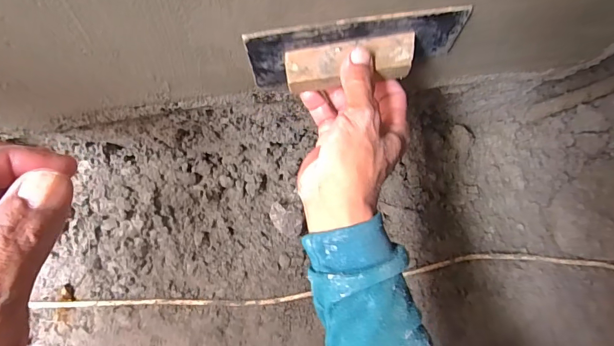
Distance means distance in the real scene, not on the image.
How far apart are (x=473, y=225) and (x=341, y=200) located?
355 millimetres

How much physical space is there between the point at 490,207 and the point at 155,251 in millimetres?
490

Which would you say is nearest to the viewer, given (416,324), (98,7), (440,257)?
(98,7)

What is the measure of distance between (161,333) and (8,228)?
425 mm

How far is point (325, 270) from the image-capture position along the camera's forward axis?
292 millimetres

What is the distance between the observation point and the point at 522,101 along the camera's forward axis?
1.895 ft

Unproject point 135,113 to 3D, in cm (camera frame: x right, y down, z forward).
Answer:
(-18.3, -6.3, 40.4)

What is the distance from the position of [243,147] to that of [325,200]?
0.295m

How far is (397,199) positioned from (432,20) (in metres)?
0.293

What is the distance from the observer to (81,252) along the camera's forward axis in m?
0.538

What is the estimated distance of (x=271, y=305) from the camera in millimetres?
536

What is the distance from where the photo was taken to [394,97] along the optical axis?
1.102 feet

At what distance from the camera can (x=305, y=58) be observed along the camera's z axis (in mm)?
323

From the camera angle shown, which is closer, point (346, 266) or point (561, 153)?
point (346, 266)

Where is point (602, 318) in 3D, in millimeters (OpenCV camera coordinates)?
(398, 196, 535)

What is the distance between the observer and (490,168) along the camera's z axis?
58.0 centimetres

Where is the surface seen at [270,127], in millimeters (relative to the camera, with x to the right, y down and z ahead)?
(-53, -65, 549)

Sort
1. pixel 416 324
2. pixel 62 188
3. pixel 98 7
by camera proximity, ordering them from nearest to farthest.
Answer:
pixel 62 188, pixel 98 7, pixel 416 324

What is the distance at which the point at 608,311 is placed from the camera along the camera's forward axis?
53.8cm

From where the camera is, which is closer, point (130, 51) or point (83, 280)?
point (130, 51)

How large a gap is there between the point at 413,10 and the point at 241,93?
0.610ft

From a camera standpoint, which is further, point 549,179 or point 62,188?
point 549,179

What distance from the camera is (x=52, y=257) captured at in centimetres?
53.0
